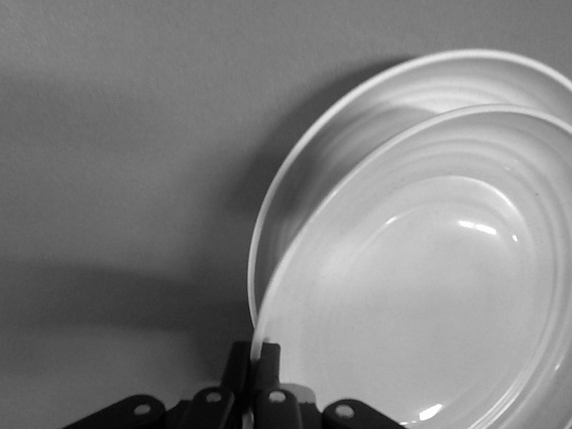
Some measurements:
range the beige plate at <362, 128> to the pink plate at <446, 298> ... 88 mm.
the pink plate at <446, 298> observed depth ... 190 mm.
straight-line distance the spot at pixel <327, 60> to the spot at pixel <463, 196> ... 84 mm.
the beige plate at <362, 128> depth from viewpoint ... 185 mm.
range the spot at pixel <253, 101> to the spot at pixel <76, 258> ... 109 mm.
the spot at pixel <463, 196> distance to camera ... 172 mm.
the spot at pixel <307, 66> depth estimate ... 183 mm.
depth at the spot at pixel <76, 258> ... 186 mm.
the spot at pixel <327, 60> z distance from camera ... 184 mm.
